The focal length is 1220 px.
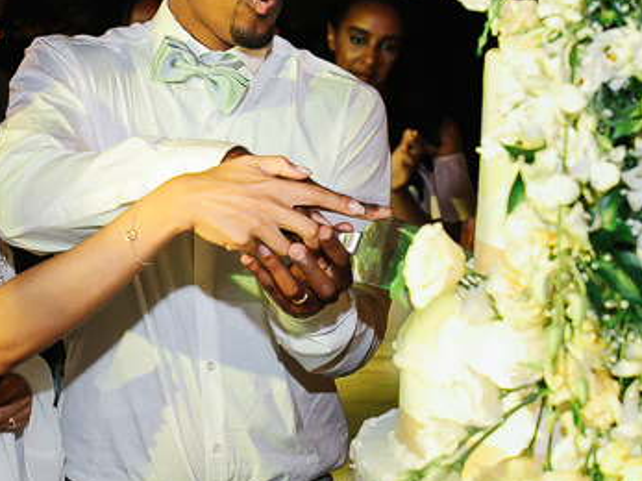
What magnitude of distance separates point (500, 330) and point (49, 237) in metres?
1.08

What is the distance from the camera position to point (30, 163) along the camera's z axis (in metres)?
2.35

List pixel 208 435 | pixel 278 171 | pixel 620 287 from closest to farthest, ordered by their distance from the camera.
1. pixel 620 287
2. pixel 278 171
3. pixel 208 435

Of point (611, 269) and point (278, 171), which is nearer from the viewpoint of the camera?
point (611, 269)

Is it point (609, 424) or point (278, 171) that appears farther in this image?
point (278, 171)

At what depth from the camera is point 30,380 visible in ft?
8.95

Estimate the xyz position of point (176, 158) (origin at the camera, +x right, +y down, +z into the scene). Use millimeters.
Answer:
(-252, -143, 2123)

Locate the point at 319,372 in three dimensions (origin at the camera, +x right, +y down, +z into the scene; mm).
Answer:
(-6, 285, 2706)

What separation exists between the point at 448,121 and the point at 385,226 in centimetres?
477

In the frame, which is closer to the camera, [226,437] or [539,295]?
[539,295]

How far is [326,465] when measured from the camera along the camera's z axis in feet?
9.53

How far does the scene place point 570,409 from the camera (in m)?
1.48

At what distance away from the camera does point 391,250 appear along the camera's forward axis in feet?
7.01

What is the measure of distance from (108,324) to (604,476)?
5.15 ft

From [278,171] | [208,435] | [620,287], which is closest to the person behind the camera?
[620,287]

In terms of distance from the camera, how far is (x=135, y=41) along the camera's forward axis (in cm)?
295

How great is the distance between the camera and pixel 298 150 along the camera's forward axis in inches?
115

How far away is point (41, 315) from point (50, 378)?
790 mm

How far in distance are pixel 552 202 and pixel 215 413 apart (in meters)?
1.50

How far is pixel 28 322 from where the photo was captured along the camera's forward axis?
2.02 m

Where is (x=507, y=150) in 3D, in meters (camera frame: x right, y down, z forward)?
(0.22, -0.11, 1.46)

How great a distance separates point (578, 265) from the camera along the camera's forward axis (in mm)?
1442

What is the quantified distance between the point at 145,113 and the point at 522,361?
1566mm
